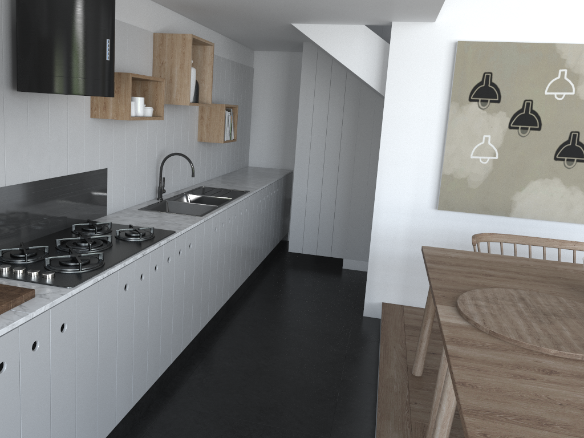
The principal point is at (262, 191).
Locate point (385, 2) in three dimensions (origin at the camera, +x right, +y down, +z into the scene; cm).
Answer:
(75, -117, 310)

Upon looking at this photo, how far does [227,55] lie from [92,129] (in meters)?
2.52

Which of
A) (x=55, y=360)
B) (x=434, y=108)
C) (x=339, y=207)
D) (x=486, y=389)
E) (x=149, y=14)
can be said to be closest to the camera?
(x=486, y=389)

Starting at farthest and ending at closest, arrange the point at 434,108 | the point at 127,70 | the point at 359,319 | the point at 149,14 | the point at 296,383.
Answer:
the point at 359,319
the point at 434,108
the point at 149,14
the point at 127,70
the point at 296,383

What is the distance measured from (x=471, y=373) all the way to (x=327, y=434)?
4.39 feet

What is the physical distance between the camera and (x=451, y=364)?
1489mm

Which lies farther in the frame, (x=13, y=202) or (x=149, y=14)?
(x=149, y=14)

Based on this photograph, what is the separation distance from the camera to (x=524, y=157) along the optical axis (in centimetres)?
356

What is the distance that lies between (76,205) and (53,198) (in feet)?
0.68

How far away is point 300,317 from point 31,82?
2.67 metres

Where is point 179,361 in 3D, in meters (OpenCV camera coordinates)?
(-0.50, 1.03, 3.05)

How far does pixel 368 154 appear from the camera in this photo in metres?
5.06

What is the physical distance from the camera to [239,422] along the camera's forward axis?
102 inches

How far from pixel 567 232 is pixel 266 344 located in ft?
7.52

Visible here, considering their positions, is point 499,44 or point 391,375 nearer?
point 391,375

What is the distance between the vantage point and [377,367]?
10.7 ft

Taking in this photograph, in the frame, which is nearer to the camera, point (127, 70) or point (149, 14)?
point (127, 70)

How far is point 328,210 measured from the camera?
5245mm

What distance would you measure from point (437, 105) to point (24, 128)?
109 inches

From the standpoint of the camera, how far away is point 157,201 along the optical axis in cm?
371

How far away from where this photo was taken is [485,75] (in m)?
3.55

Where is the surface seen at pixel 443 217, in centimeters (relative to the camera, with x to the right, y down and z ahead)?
(137, 19, 381)

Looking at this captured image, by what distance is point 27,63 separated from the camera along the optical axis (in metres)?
2.11
